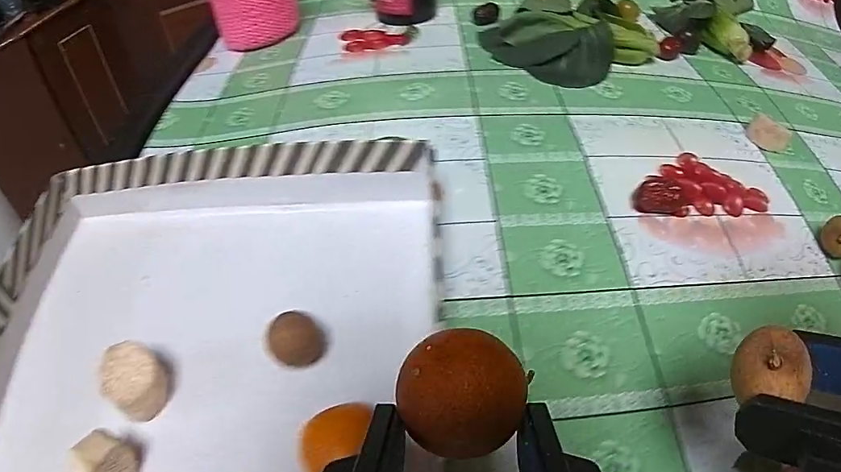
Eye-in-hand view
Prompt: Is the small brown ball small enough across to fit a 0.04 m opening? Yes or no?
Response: Yes

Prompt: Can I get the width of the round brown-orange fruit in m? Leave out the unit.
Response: 0.030

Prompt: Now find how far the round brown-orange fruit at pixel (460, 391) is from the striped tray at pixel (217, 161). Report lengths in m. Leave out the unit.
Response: 0.192

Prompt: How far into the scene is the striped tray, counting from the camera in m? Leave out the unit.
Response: 0.225

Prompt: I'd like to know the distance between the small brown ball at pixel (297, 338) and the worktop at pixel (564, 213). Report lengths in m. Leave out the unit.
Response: 0.146

